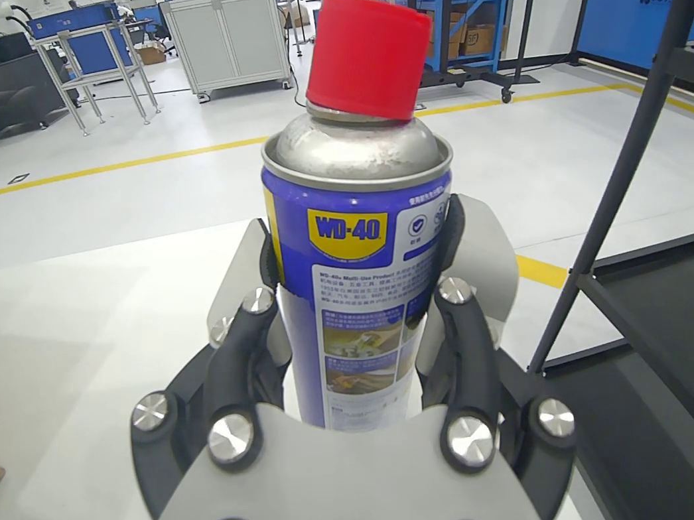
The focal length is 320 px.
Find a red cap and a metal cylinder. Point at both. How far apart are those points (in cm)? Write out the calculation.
Red cap: pixel (371, 48), depth ≈ 7.7 cm
Metal cylinder: pixel (356, 191), depth ≈ 8.0 cm
Gap across the image ≈ 3.6 cm
Depth gap = 8.0 - 7.7 = 0.3 cm
Straight-line distance = sqrt(gap across the image^2 + depth gap^2) = sqrt(3.6^2 + 0.3^2) = 3.6 cm
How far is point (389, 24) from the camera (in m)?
0.075
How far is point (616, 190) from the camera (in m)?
0.414
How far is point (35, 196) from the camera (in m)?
1.874
